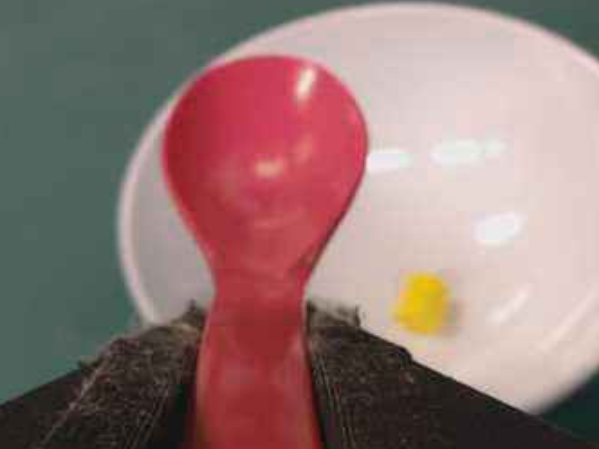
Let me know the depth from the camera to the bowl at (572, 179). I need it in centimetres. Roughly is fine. It's roughly 36 cm from the lens.
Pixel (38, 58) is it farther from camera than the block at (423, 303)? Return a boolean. true
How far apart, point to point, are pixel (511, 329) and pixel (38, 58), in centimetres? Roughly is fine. Roughly 23 cm.
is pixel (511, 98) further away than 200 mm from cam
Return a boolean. true
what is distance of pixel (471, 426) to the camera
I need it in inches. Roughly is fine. Approximately 4 in.
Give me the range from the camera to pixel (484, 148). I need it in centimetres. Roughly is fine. It's 38 cm away.
